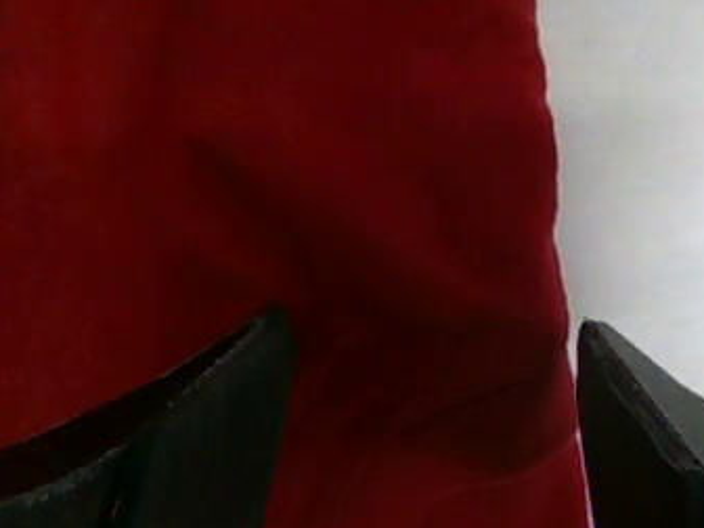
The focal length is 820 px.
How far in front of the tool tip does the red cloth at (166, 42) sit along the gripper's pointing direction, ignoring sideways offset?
2.7 centimetres.
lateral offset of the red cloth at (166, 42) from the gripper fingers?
4.3 centimetres left.
